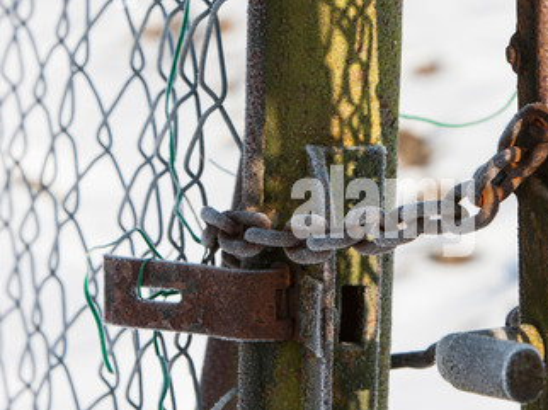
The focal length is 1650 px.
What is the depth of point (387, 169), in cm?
101.3
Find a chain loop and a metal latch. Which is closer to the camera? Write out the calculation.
Chain loop: at (446, 210), depth ≈ 87.0 cm
Metal latch: at (198, 300), depth ≈ 100.2 cm
Comparison: 87.0 < 100.2
Closer to the camera: chain loop
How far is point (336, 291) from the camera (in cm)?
98.4
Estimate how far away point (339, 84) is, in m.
0.991
